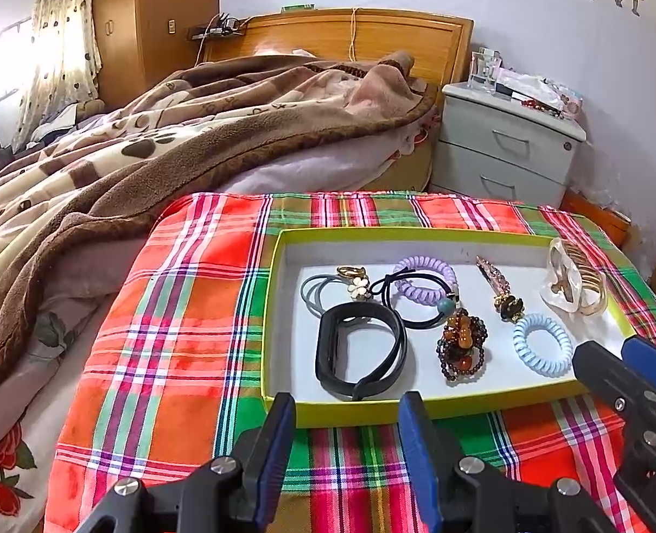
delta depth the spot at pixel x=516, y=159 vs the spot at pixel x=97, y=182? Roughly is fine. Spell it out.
two hundred ninety-nine millimetres
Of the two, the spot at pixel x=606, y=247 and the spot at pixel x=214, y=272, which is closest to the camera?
the spot at pixel x=214, y=272
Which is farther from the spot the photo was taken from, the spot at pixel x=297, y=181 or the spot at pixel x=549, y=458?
the spot at pixel x=297, y=181
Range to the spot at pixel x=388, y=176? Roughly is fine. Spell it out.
seven hundred seventy-four millimetres
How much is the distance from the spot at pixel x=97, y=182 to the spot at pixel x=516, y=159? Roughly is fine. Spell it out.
nine hundred forty-six millimetres
